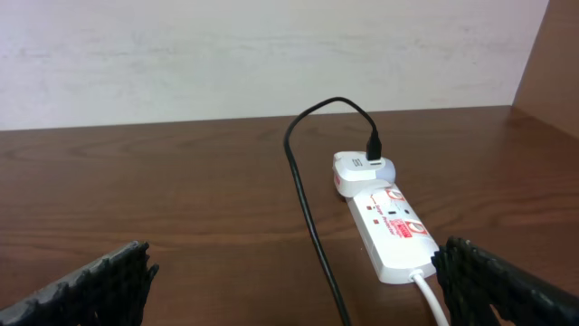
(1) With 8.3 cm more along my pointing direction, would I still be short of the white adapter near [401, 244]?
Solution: yes
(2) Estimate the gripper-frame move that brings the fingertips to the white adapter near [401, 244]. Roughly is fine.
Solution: 11 cm to the right, 12 cm down, 15 cm forward
